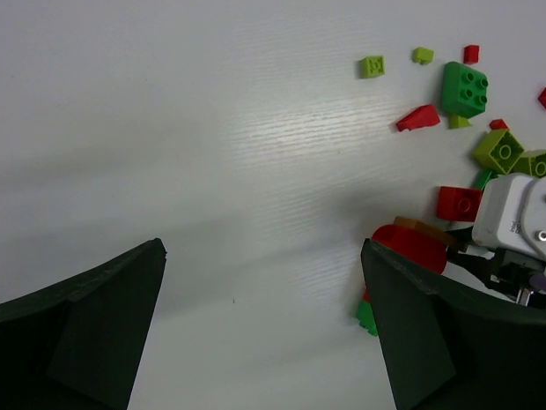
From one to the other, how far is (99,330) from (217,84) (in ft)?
0.732

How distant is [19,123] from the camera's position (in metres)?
0.249

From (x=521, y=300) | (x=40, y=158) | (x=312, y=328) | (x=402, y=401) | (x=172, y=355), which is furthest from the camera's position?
(x=312, y=328)

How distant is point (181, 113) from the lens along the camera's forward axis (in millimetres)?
274

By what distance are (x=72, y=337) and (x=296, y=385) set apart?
0.291 metres

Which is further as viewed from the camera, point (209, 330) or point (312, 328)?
point (312, 328)

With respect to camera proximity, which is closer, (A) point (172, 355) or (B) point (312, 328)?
(A) point (172, 355)

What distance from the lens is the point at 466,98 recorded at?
296 mm

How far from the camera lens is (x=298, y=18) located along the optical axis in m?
0.285

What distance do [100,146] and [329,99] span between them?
0.191 meters

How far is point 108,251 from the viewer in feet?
0.901

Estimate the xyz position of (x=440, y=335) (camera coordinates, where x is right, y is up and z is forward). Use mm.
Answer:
(39, -30, 79)

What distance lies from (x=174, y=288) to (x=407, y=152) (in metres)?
0.244

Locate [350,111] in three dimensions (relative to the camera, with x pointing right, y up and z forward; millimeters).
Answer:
(69, 83, 306)

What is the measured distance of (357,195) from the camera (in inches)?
12.52

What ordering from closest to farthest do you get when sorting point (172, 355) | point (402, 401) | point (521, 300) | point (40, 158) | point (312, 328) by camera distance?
point (402, 401)
point (521, 300)
point (40, 158)
point (172, 355)
point (312, 328)

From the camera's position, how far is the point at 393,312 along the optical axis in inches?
4.37

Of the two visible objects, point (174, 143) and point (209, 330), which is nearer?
point (174, 143)

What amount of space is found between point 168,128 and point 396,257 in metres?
0.214

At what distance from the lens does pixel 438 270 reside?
311mm

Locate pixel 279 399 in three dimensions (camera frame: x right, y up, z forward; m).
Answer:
(0.006, -0.186, 0.327)

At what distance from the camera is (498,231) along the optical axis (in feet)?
0.579

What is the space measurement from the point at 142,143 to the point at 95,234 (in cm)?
8.1
